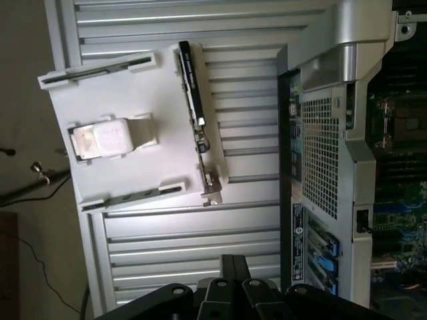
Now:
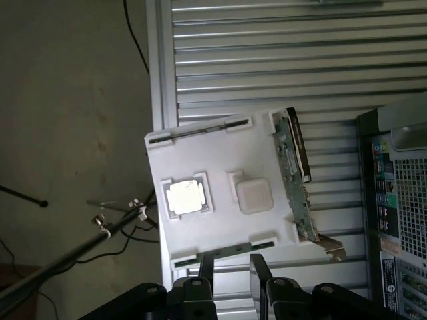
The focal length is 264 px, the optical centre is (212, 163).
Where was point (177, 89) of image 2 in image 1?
[77, 21]
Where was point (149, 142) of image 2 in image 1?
[44, 82]
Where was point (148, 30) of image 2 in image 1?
out of view
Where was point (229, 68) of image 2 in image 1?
out of view
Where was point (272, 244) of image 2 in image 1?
[180, 188]
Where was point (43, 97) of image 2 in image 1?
out of view
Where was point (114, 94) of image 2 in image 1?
hidden
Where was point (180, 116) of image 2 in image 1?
[83, 53]
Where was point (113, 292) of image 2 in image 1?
hidden
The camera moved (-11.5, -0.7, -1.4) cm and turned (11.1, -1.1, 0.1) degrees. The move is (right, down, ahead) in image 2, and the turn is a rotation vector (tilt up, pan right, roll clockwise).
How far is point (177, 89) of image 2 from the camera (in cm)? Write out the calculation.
Same point in image 1: (77, 21)
Lens distortion: small
With the camera's turn undone = (77, 21) rotated by (-11.1, 1.1, -0.1) degrees = (93, 83)
Disparity in x = 93 - 177 = -84 px
Pixels from centre = 93 - 212 = -119 px
Depth = (focal length * move right - pixels from centre * move ahead) / disparity = (264 * (-11.5) - (-119) * (-1.4)) / (-84) = (-3036 - 166.6) / (-84) = -3202.6 / (-84) = 38.1 cm
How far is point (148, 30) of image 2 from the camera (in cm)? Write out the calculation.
Same point in image 1: out of view, so can't triangulate
Depth by eye: about 37.4 cm
